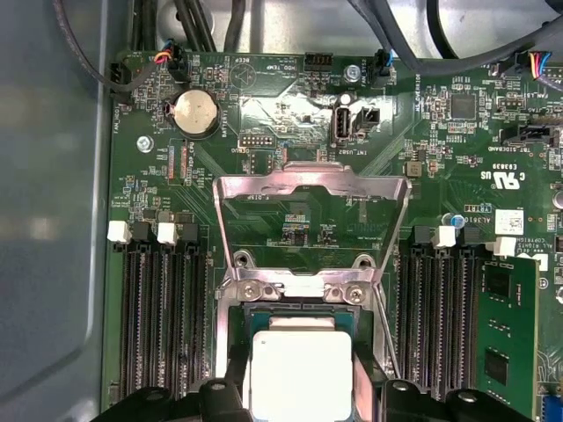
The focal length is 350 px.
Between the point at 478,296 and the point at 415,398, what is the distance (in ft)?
0.234

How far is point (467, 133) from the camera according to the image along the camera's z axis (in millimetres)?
160

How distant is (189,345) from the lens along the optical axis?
157 millimetres

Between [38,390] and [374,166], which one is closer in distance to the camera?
[38,390]

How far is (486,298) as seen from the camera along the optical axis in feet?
0.482

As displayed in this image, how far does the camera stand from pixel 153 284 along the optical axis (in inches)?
6.17

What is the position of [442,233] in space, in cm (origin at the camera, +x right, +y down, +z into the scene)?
(6.6, 0.8, 14.0)

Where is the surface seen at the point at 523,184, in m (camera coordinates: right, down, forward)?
(0.112, -0.014, 0.159)

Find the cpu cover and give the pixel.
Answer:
[314,180]

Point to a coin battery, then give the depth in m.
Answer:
(194,113), 0.156 m

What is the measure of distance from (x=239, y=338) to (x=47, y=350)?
0.241ft

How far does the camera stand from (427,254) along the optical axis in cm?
15.2

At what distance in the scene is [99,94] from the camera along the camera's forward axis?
154 mm

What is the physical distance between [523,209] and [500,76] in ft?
0.204

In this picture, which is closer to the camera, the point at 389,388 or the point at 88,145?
the point at 389,388

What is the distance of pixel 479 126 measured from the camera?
0.160 meters

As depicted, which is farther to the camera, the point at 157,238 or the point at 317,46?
the point at 317,46

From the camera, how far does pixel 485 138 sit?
0.523 feet

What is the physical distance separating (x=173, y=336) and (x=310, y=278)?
0.067 metres
